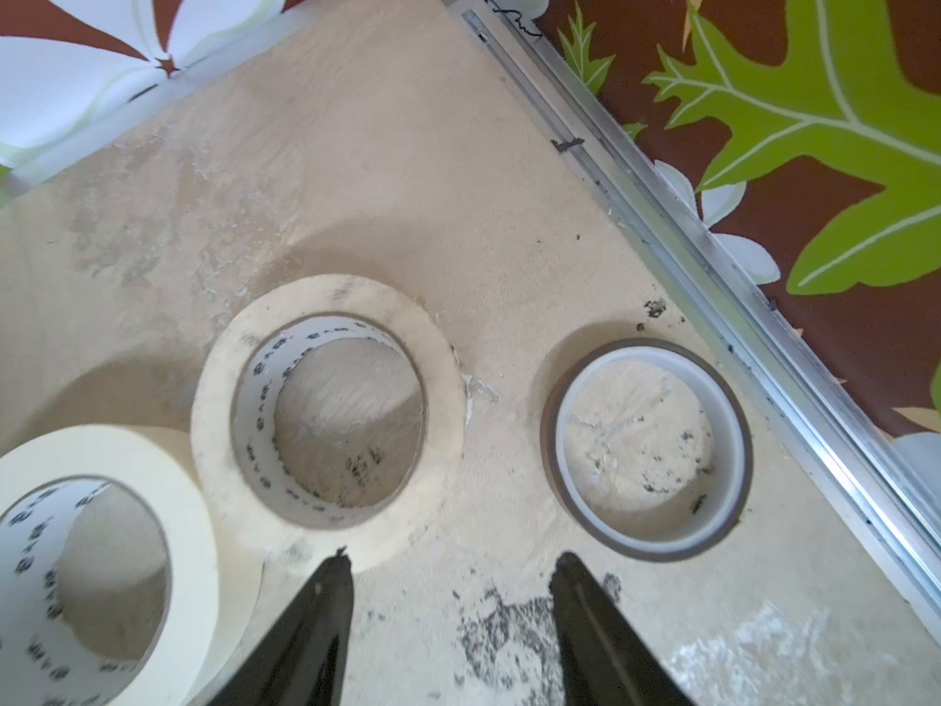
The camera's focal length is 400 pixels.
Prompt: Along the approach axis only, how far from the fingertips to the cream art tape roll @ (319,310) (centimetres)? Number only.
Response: 9.8

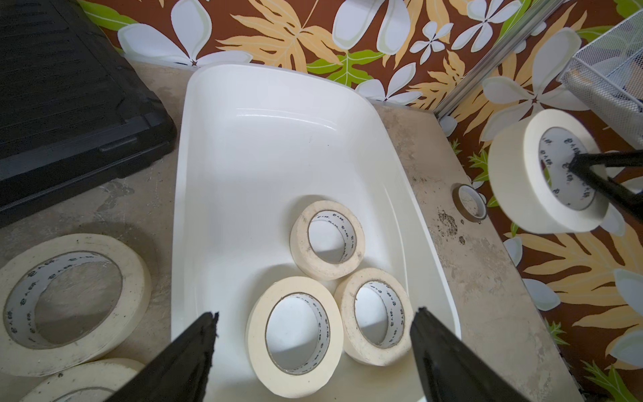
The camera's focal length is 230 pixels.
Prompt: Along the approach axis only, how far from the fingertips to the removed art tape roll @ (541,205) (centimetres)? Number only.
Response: 11.6

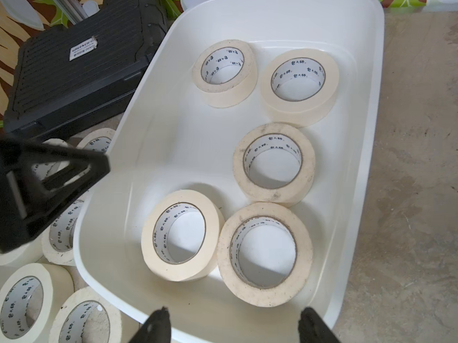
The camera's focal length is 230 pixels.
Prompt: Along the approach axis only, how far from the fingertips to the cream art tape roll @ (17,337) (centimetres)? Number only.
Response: 15.0

